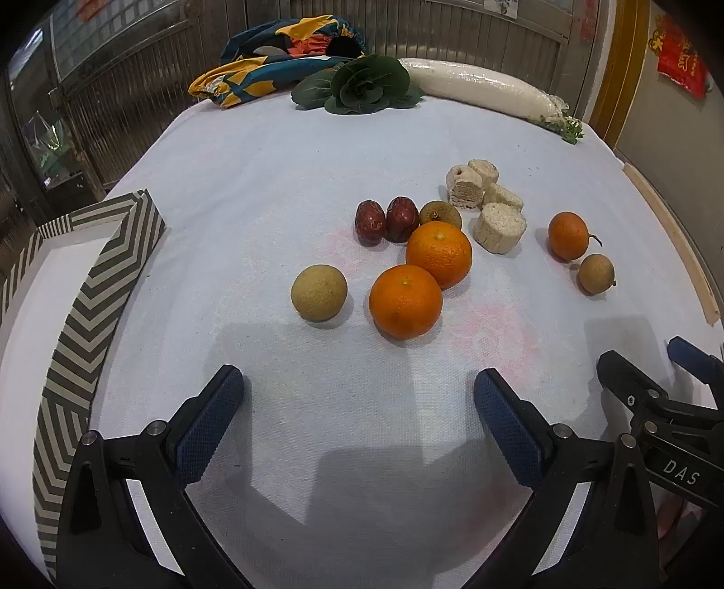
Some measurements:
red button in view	NO
the white cloth located at (x=271, y=181) z-depth	7.7 inches
